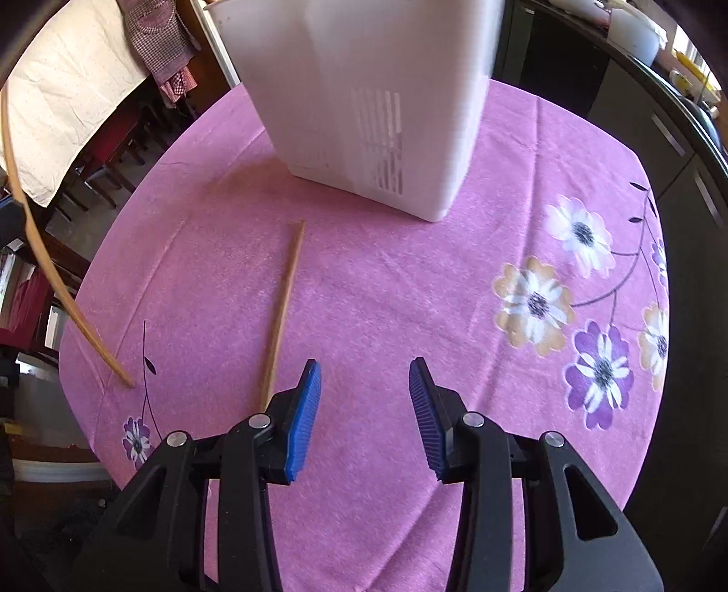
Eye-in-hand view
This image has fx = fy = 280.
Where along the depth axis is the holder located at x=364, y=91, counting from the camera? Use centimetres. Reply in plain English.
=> About 10.2 cm.
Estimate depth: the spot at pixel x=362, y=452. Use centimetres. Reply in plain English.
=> Its depth is about 14.0 cm.
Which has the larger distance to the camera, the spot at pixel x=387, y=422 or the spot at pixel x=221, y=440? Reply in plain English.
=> The spot at pixel x=387, y=422 is more distant.
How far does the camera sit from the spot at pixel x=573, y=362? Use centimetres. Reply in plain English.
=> 13.9 cm, roughly.
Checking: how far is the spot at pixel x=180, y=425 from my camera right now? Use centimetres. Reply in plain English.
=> Somewhere near 15.4 cm.
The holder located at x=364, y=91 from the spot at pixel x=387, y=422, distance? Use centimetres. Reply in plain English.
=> approx 16.8 cm
